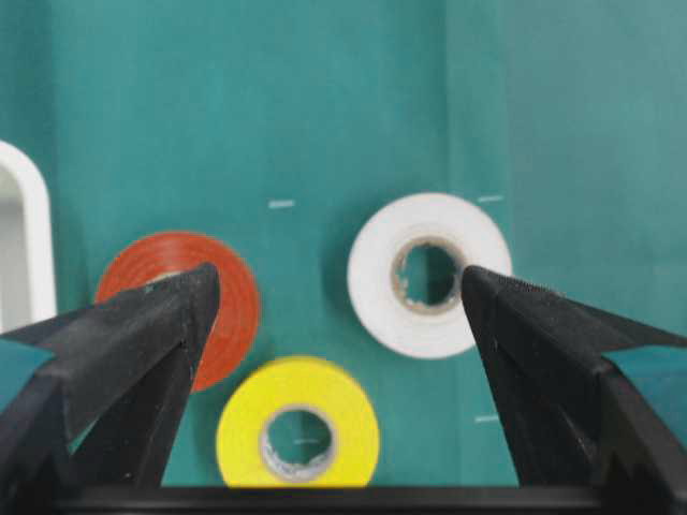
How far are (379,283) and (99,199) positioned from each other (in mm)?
144

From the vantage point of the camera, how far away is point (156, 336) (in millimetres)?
114

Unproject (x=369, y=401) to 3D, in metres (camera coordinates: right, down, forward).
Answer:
(0.019, 0.074, 0.340)

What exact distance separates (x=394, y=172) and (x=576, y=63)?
4.34 inches

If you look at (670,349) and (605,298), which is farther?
(605,298)

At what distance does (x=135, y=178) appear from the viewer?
1.109ft

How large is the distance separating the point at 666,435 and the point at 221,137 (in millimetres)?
290

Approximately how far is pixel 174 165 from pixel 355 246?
0.099m

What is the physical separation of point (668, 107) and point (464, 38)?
0.374 ft

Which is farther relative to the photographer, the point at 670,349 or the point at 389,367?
the point at 389,367

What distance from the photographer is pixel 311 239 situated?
340mm

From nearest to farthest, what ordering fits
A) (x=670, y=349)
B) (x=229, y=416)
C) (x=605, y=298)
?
(x=670, y=349)
(x=229, y=416)
(x=605, y=298)

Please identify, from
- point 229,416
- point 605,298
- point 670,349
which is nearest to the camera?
point 670,349

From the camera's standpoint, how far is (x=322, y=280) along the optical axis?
1.117 feet

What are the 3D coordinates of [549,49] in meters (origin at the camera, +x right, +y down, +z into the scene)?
(0.111, -0.104, 0.347)

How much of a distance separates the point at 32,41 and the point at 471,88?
0.219 m

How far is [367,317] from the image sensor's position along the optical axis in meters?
0.322

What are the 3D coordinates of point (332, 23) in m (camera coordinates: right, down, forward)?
(0.000, -0.115, 0.340)

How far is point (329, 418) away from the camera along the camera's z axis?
0.321m

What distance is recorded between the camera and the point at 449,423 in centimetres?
34.2

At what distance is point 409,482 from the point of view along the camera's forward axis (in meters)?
0.342

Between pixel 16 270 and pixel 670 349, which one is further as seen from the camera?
pixel 16 270

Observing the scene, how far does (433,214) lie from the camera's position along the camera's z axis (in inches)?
12.64
